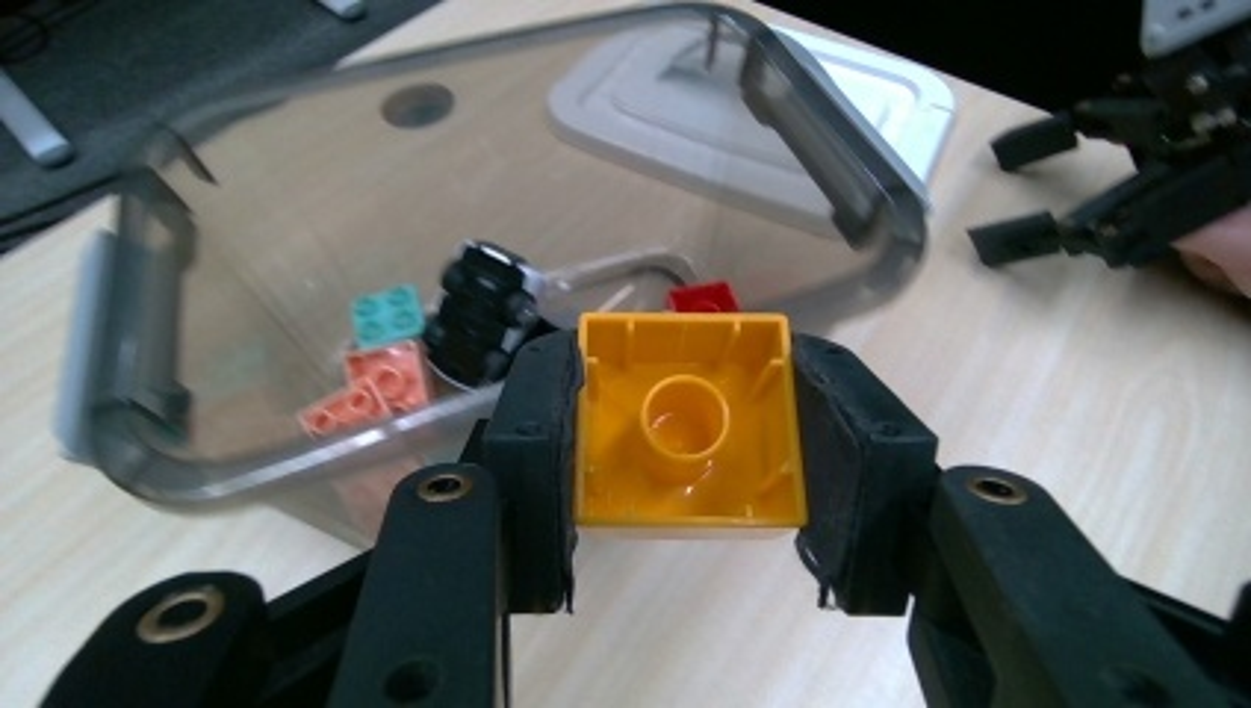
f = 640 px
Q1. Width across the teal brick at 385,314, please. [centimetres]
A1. 3 centimetres

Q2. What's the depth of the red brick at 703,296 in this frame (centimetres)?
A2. 31 centimetres

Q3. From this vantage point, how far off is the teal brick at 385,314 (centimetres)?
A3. 31 centimetres

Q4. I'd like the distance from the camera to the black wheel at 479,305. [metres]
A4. 0.29 metres

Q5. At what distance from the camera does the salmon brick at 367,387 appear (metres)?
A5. 0.27 metres

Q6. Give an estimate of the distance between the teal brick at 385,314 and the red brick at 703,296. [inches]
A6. 6 inches

